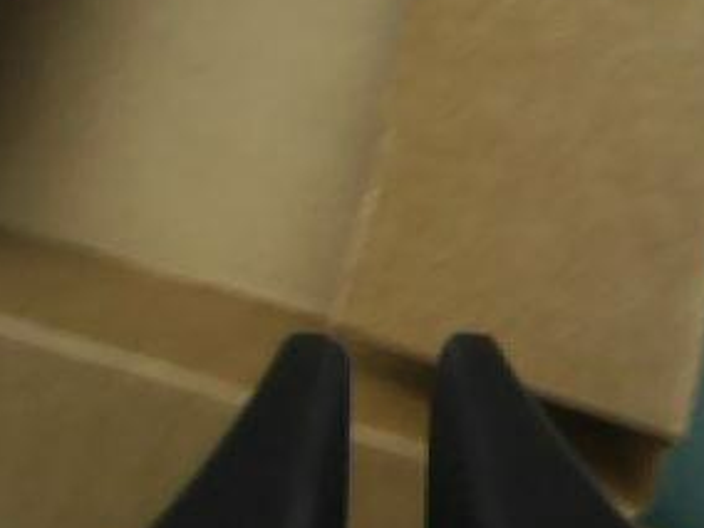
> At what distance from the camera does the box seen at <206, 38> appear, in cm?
It's about 38.8 cm away.
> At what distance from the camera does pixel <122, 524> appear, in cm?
It's about 23.9 cm away.
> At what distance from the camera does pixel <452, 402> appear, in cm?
It's about 10.6 cm away.
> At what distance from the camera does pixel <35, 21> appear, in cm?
It's about 39.3 cm away.
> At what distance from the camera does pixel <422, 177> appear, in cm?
It's about 29.1 cm away.
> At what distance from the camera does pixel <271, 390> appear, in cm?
It's about 10.6 cm away.
